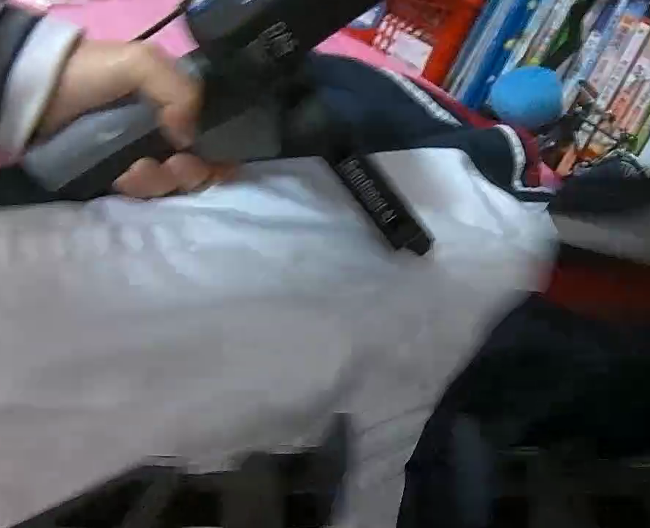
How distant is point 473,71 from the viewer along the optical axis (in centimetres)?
57.8

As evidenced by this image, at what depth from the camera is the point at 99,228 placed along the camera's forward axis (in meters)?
0.23

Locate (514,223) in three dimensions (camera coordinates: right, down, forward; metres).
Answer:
(0.134, -0.030, 0.375)

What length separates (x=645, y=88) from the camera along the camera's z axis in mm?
472

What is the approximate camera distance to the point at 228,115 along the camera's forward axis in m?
0.24

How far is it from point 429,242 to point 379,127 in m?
0.16

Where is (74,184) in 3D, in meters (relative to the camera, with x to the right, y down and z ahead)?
(-0.119, -0.038, 0.238)

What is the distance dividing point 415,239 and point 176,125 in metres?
0.13

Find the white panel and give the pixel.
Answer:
[105,320]

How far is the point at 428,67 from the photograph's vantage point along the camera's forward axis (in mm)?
608

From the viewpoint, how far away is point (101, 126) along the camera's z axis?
0.23 meters

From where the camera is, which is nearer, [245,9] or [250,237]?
[245,9]

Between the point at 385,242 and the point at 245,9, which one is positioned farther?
the point at 385,242

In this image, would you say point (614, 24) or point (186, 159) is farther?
point (614, 24)

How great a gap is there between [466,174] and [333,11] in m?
0.22

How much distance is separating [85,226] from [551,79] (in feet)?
1.51

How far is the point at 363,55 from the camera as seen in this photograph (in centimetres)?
63.2

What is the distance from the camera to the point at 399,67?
623 millimetres
